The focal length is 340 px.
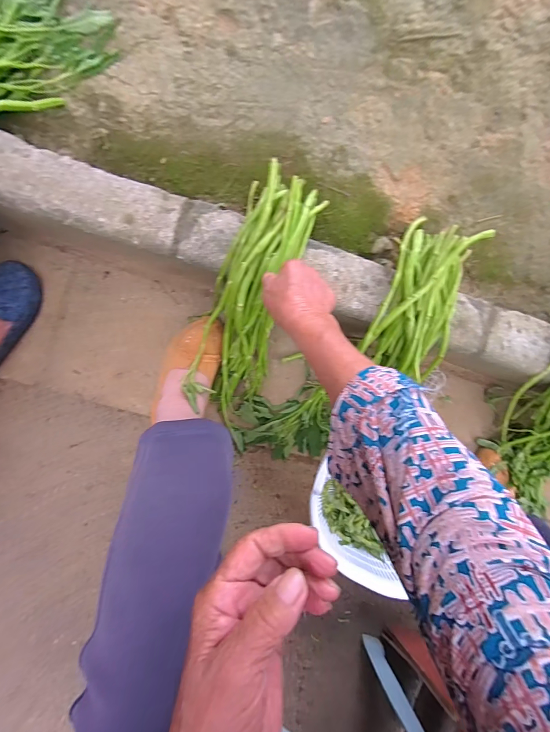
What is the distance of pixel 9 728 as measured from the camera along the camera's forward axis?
0.550 metres

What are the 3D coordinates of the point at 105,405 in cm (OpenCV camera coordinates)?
(-30.1, 6.9, 59.4)

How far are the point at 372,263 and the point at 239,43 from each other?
0.415 m

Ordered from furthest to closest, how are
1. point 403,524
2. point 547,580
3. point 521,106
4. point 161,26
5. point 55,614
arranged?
1. point 521,106
2. point 55,614
3. point 161,26
4. point 403,524
5. point 547,580

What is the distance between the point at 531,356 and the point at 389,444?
0.471 meters

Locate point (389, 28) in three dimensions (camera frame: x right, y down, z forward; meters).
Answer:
(0.206, -0.609, 0.604)

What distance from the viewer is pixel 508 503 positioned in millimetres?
208

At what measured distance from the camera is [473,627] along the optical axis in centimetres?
16.4

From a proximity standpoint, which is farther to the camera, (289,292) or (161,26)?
(161,26)

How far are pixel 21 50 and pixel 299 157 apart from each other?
0.414 metres

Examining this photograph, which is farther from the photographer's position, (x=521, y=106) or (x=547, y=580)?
(x=521, y=106)

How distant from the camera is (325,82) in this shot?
560 mm

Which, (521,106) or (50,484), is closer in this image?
(50,484)

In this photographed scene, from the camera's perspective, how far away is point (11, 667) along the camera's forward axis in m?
0.564

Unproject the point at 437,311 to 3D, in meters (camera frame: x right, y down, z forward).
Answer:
(0.241, -0.081, 0.497)

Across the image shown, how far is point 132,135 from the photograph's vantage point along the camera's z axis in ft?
1.684

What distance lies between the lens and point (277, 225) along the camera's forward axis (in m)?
0.458

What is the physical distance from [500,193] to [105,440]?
33.16 inches

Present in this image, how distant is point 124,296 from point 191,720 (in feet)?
1.869

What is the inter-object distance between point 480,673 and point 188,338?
20.31 inches

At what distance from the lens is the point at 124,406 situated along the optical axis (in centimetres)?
60.1

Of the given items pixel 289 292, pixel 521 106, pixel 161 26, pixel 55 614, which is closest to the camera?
pixel 289 292

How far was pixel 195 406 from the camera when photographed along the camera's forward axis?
0.512 meters
